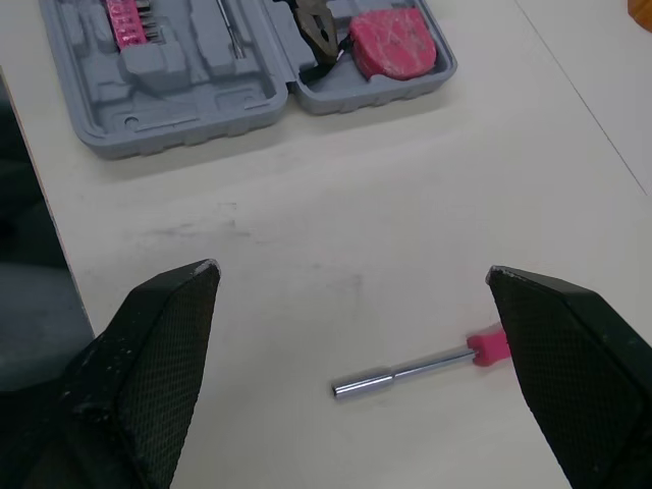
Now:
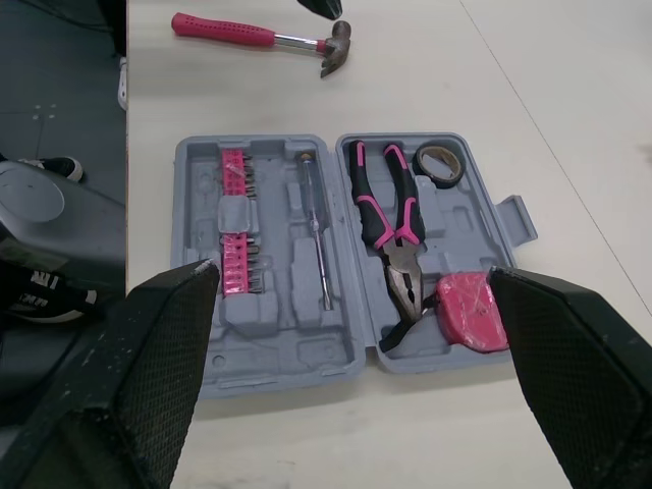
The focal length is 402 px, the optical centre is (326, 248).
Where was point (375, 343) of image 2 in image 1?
[295, 78]
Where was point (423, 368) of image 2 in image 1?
[346, 96]
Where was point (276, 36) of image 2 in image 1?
out of view
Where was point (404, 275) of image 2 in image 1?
[315, 17]
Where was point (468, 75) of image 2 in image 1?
out of view
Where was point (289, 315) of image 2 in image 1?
[200, 68]
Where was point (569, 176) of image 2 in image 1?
out of view
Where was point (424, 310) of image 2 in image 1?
[340, 51]
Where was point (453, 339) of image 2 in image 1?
[372, 72]
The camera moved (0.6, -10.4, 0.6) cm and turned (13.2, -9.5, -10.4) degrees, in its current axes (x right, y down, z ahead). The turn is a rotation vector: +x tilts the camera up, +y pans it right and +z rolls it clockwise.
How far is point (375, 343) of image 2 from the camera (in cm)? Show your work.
Match in image 1: (295, 78)
Lens distortion: small
With the camera's turn undone = (295, 78) rotated by (-13.2, 9.5, 10.4) degrees = (383, 181)
Disparity in y = 181 - 343 = -162 px
Pixels from centre = 181 - 248 = -67 px
Depth = (focal length * move down - pixels from centre * move ahead) / disparity = (402 * (-10.4) - (-67) * 0.6) / (-162) = (-4180.8 - (-40.2)) / (-162) = -4140.6 / (-162) = 25.6 cm
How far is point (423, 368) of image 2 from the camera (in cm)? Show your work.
Match in image 1: (346, 96)
Lens distortion: small
With the camera's turn undone = (346, 96) rotated by (-13.2, 9.5, 10.4) degrees = (429, 204)
Disparity in y = 204 - 368 = -164 px
Pixels from centre = 204 - 248 = -44 px
Depth = (focal length * move down - pixels from centre * move ahead) / disparity = (402 * (-10.4) - (-44) * 0.6) / (-164) = (-4180.8 - (-26.4)) / (-164) = -4154.4 / (-164) = 25.3 cm
